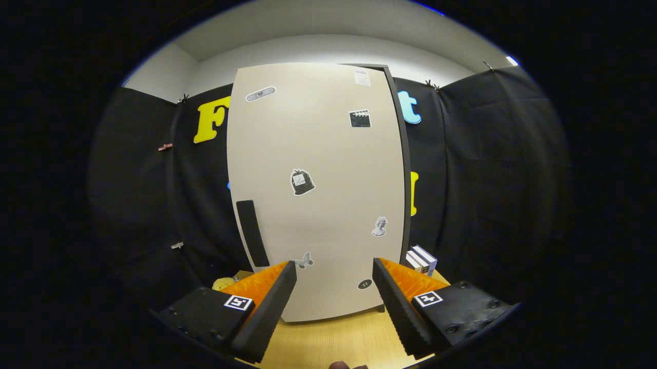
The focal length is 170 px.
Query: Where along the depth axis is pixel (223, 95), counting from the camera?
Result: about 69.5 cm
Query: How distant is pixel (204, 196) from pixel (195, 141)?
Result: about 38.8 cm
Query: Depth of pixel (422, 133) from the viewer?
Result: about 57.7 cm
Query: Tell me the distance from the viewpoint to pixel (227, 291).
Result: about 7.4 cm
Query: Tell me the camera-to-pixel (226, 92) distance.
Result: about 69.6 cm
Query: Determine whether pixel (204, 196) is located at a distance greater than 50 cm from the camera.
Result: yes
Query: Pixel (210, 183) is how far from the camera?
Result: about 72.9 cm
